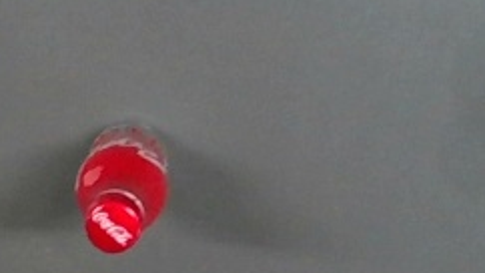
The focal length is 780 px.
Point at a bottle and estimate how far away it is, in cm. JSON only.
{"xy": [123, 183], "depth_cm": 40.3}
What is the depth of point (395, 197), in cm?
55.5
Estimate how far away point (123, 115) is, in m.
0.542
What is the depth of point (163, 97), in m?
0.539
